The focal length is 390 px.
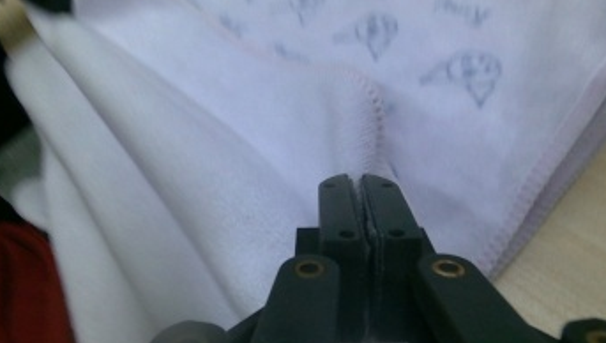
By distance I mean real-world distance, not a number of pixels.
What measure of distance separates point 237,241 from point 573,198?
4.50 inches

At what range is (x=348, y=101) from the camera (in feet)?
0.495

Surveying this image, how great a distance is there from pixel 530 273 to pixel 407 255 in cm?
7.3

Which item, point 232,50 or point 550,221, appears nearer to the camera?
point 550,221

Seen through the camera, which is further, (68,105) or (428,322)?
(68,105)

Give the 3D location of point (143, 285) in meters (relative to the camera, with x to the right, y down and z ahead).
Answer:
(-0.054, 0.039, 0.133)

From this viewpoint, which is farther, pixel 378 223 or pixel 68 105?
pixel 68 105

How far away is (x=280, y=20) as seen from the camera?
214mm

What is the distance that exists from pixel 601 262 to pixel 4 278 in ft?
0.977

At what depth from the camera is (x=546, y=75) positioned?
0.389 ft

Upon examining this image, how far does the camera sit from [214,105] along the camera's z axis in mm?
194

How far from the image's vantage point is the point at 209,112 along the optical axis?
0.630 ft

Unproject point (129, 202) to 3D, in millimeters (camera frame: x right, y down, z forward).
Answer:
(-73, 13, 164)

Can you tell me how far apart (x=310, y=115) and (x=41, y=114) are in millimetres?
165

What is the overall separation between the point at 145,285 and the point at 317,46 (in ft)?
0.437

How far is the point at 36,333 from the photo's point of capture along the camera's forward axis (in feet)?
0.695

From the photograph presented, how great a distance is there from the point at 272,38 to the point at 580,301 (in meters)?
0.178

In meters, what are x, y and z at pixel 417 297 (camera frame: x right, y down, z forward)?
(0.021, 0.023, 0.068)

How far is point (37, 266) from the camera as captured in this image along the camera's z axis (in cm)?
24.9

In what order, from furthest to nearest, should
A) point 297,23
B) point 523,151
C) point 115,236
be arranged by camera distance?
1. point 297,23
2. point 115,236
3. point 523,151

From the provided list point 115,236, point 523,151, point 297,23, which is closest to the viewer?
point 523,151

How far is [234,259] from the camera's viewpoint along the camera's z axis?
0.389 feet

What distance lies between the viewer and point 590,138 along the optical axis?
0.116 metres
